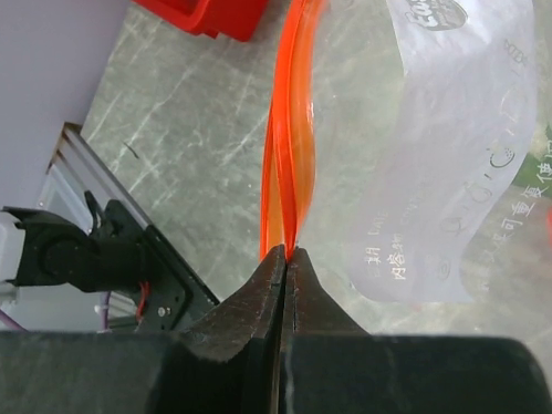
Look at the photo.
what is distance of the spot at (228, 302) to the camera
About 9.7 cm
distance camera the spot at (20, 251)
About 40.8 cm
Which of the spot at (408, 410) and the spot at (128, 48) is at the greater distance from the camera?
The spot at (128, 48)
dist the spot at (143, 142) to the spot at (219, 183)?
About 15.8 cm
Give me the depth of the spot at (143, 142).
About 56.5 cm
Is the spot at (219, 183) at less than 100 cm from the camera?
Yes
